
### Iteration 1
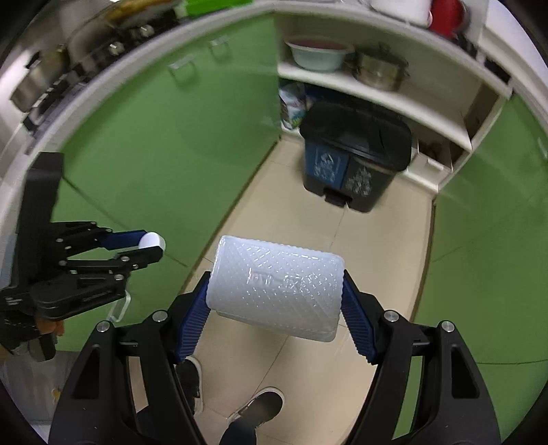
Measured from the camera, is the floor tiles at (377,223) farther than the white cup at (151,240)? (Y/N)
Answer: Y
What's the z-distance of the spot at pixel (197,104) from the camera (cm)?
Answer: 47 cm

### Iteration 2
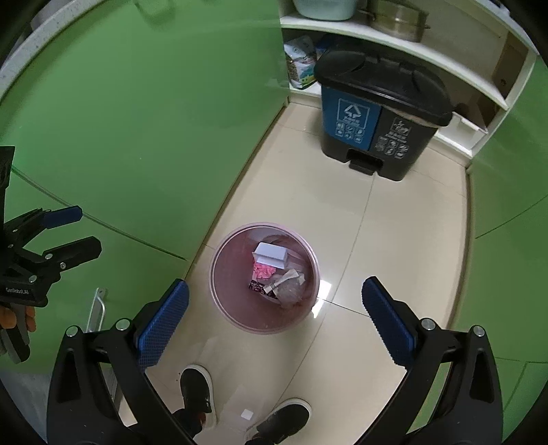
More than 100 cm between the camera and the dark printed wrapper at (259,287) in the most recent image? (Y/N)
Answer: N
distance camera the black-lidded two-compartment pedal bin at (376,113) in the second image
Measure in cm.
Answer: 47 cm
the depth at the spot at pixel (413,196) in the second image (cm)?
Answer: 68 cm
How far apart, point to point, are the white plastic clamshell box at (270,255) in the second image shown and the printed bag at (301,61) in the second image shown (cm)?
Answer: 79 cm
